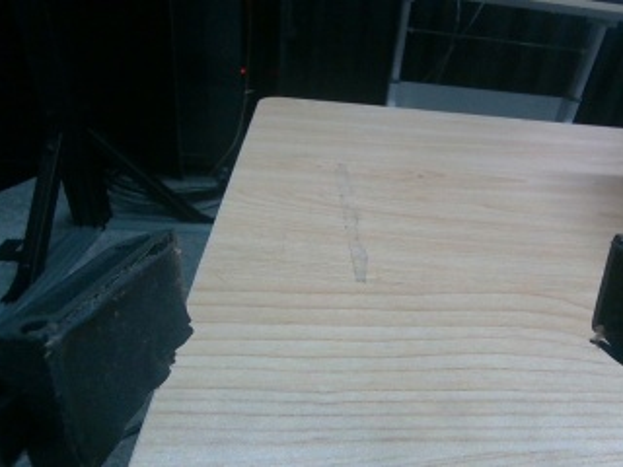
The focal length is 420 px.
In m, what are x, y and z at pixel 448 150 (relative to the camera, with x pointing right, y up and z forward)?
(0.164, 0.099, 0.492)

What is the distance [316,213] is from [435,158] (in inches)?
7.33

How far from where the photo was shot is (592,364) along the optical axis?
23.2 centimetres

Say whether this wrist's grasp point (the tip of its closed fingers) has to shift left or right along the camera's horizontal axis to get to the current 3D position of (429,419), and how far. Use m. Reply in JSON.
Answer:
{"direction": "right", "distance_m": 0.038}

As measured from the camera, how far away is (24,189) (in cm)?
157.8

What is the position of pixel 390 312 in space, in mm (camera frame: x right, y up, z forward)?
(50, -50, 264)

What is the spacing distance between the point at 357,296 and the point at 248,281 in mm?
72

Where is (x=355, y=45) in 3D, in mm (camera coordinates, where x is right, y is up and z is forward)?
(147, 623, 1390)

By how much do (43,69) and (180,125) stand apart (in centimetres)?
44.3

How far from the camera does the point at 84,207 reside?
130.8 centimetres

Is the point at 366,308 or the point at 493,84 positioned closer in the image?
the point at 366,308

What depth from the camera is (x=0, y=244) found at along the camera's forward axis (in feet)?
4.304

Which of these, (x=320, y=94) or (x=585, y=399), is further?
(x=320, y=94)

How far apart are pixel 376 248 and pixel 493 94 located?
54.56 inches

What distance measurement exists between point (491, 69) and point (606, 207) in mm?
1177

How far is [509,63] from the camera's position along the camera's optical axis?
1.387 meters

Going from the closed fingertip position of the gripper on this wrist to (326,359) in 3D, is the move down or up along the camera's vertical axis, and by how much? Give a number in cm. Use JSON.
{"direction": "down", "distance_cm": 6.1}

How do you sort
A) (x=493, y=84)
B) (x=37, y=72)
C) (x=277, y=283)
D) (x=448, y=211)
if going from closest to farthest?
(x=277, y=283), (x=448, y=211), (x=37, y=72), (x=493, y=84)

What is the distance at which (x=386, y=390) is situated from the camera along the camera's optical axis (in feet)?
0.709

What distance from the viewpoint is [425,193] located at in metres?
0.399

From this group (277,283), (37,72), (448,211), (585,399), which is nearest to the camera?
(585,399)

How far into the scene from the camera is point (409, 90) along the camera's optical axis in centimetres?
142.5

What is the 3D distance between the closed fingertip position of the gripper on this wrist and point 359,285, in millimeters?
175

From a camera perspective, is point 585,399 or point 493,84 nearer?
point 585,399

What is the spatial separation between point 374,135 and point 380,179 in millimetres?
122

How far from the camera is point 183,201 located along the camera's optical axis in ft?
4.539

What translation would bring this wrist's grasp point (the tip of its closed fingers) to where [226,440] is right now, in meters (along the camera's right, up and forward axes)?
(-0.058, -0.085, 0.080)
